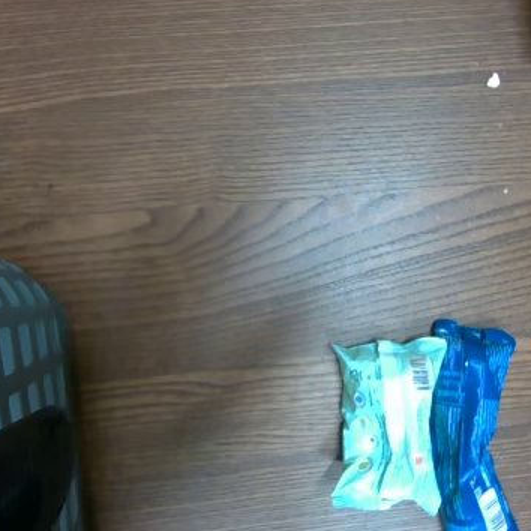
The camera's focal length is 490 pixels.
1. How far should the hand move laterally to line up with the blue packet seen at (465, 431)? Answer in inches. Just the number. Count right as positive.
4.1
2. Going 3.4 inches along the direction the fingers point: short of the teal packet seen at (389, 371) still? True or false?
True
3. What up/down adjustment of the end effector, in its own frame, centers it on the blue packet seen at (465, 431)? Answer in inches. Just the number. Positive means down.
7.5
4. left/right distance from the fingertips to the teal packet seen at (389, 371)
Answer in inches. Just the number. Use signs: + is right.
1.9
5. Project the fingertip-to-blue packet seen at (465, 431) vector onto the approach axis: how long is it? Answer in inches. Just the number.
7.5
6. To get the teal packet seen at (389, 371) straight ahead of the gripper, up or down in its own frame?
down
